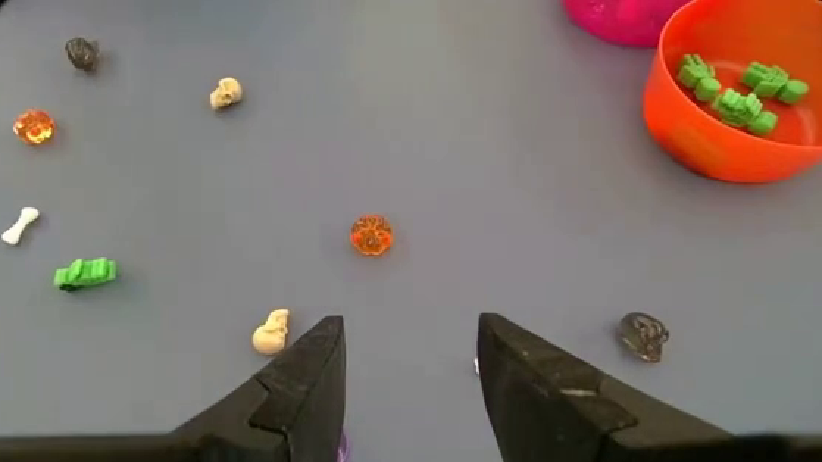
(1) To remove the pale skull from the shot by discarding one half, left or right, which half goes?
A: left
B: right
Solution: A: left
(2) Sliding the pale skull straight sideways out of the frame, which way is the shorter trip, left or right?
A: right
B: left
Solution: B: left
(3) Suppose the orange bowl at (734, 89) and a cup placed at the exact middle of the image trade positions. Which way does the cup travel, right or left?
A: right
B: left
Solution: A: right
